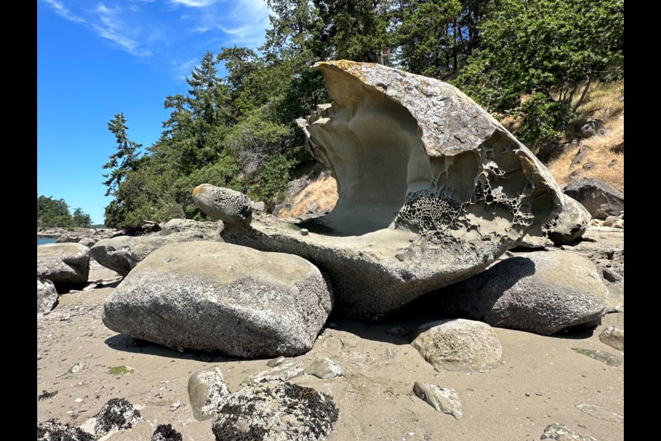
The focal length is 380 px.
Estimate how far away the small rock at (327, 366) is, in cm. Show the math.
Edge pixels: (310, 363), (343, 375)
Actual size ≈ 27.2 cm
Size in the image = √((343 - 310)² + (375 - 363)²) = 35 px
Distance = focal length · actual size / size in the image = 380 · 27.2 / 35 = 295.3 cm
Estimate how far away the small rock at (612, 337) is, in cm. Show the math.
Edge pixels: (613, 326), (613, 348)
Actual size ≈ 20.0 cm
Size in the image = 348 - 326 = 22 px
Distance = focal length · actual size / size in the image = 380 · 20.0 / 22 = 345.5 cm
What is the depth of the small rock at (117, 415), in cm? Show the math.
Edge pixels: (93, 428), (141, 414)
Actual size ≈ 30.8 cm
Size in the image = √((141 - 93)² + (428 - 414)²) = 50 px
Distance = focal length · actual size / size in the image = 380 · 30.8 / 50 = 234.1 cm
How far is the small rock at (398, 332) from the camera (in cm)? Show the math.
Edge pixels: (387, 330), (412, 333)
Actual size ≈ 25.5 cm
Size in the image = √((412 - 387)² + (333 - 330)²) = 25 px
Distance = focal length · actual size / size in the image = 380 · 25.5 / 25 = 387.6 cm
